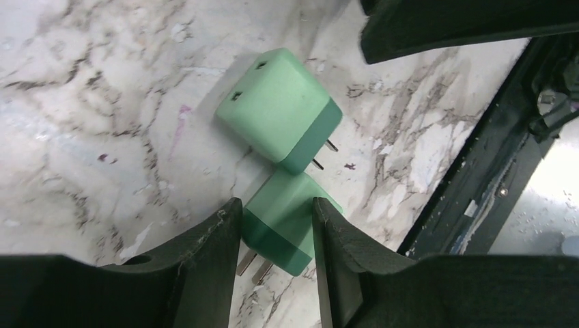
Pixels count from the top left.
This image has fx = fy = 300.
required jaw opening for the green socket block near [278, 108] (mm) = 48
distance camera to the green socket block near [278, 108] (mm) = 127
